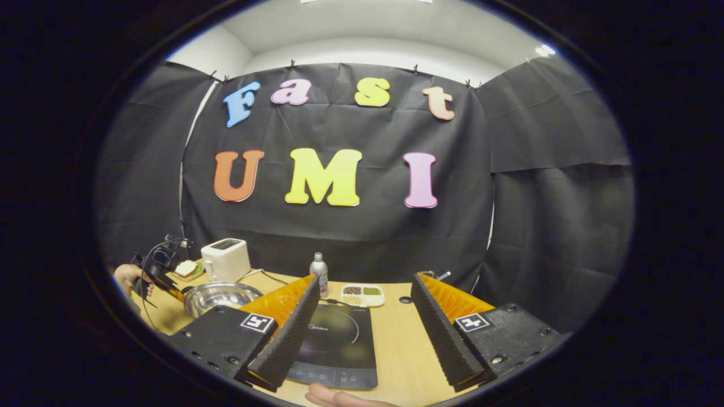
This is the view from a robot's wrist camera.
When you look at this picture and think about how far things are from the camera, which would you say is nearer, the point at (342, 306) or the point at (266, 237)?
Answer: The point at (342, 306)
If I drew a straight line from the point at (342, 306) to the point at (266, 237), how long would it be? Don't use digits.
Answer: Twenty-two inches
Looking at this photo, what's the depth of the point at (388, 156)? Don't use digits.
Answer: Thirty-four inches
what depth is the point at (491, 239) at
Don't use digits.
Answer: Thirty-one inches
Would the point at (297, 235) be more than 20 inches from the camera in this shot? Yes or no?
Answer: Yes
